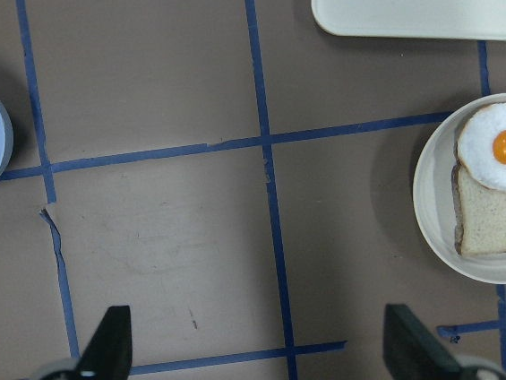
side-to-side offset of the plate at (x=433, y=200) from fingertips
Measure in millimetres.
From here, 211 millimetres to the right.
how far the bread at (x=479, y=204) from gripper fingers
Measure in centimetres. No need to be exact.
Estimated at 37 centimetres.
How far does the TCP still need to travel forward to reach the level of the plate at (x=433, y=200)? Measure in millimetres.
I'd say 287 millimetres.
